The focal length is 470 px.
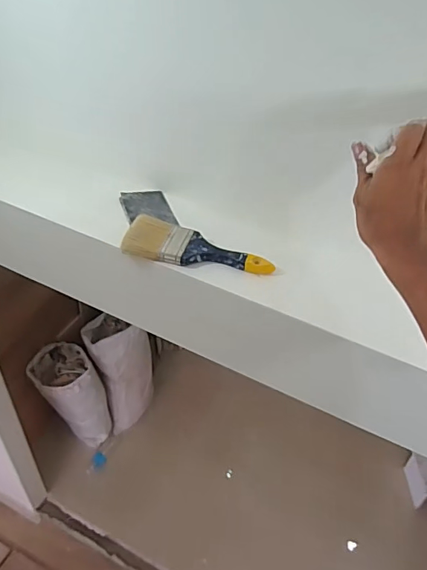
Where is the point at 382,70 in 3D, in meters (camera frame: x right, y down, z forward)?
(0.257, -0.326, 0.714)

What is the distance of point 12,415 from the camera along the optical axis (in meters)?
2.313

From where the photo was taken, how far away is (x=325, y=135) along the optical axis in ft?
2.422

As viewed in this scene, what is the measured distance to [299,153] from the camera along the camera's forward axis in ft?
2.483

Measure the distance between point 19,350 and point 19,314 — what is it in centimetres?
22.5

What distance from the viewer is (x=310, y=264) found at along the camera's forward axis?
708 millimetres

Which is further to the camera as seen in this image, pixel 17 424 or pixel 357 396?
pixel 17 424

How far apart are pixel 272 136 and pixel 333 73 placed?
0.429 ft

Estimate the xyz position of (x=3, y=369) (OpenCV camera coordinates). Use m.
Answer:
(-0.956, 0.385, 2.143)

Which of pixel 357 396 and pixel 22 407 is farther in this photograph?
pixel 22 407

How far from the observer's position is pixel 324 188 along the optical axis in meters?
0.731

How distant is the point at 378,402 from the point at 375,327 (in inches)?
5.26

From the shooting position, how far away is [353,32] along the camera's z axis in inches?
28.28

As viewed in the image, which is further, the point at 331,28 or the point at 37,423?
the point at 37,423

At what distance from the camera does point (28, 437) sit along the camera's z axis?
2.526 m

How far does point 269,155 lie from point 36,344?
216.5cm

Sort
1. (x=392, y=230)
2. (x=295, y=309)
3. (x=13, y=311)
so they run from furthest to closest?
(x=13, y=311) > (x=295, y=309) > (x=392, y=230)

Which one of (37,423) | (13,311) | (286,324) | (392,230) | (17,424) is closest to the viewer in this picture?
(392,230)

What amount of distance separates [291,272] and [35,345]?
220.5 cm

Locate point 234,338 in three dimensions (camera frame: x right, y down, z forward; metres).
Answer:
(0.035, 0.088, 0.772)

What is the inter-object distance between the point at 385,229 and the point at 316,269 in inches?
9.68

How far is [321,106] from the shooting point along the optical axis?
2.424 feet

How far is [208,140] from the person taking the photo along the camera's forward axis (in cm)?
80.2
